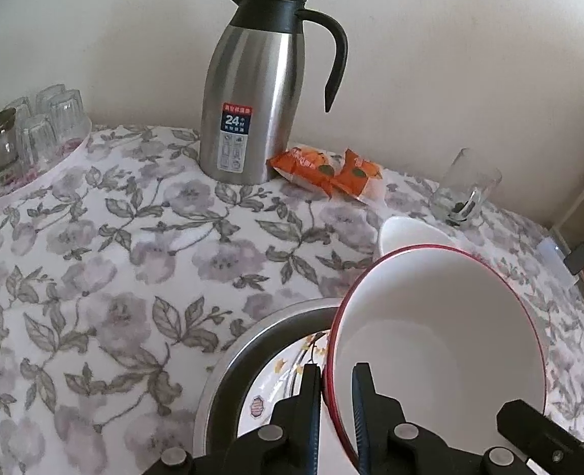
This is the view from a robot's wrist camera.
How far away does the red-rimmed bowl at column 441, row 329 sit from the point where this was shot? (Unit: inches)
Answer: 5.8 inches
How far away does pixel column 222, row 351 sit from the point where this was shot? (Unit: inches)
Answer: 10.1 inches
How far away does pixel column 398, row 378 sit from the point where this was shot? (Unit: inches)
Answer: 5.6 inches
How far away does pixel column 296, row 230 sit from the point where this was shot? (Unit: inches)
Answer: 14.8 inches
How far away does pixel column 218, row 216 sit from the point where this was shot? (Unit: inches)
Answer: 14.8 inches
